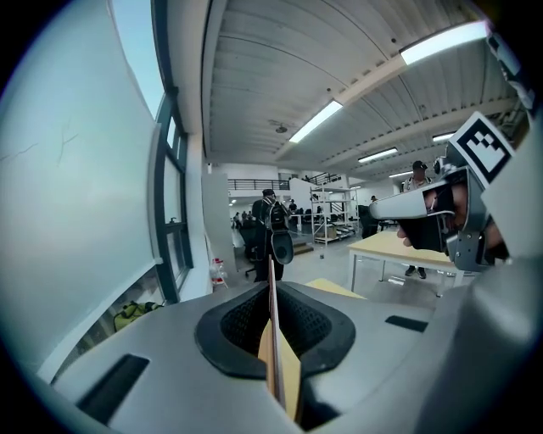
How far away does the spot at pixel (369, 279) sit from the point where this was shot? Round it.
1.6 m, roughly.
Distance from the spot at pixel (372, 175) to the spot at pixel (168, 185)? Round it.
Around 6.8 m.
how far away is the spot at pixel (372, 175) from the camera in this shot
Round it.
Roughly 4.6 m from the viewpoint.
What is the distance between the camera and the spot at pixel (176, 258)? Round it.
Its depth is about 1.5 m.
